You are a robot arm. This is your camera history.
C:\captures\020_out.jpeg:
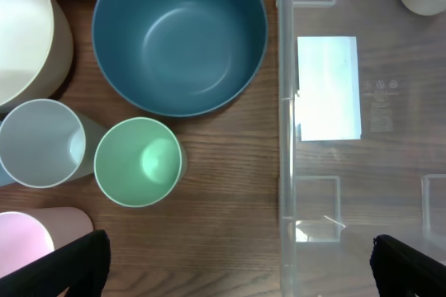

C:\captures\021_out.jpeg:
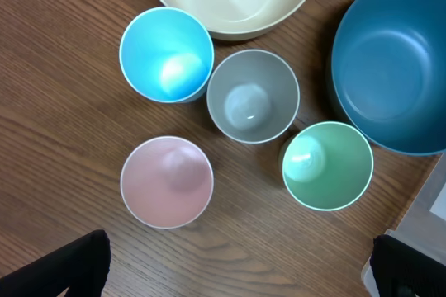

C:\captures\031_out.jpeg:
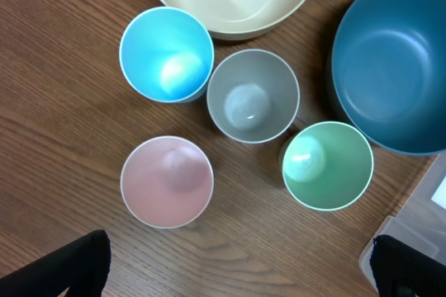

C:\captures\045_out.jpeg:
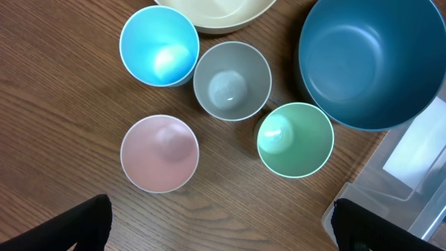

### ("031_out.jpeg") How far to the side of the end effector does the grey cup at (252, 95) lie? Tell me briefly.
Close to 1.0 cm right.

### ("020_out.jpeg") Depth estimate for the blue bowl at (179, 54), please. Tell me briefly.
Around 31.7 cm.

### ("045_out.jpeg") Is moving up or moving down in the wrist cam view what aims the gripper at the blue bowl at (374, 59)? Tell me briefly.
Up, in the image.

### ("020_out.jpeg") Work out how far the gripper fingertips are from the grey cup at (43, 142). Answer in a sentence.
The fingertips are 27.6 cm from the grey cup at (43, 142).

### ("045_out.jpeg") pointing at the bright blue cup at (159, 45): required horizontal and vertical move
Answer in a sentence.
Move the gripper 8.2 cm left and 3.9 cm up.

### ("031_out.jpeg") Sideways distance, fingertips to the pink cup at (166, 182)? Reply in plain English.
8.4 cm left to line up with the pink cup at (166, 182).

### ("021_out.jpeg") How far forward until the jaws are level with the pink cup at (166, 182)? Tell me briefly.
17.7 cm ahead.

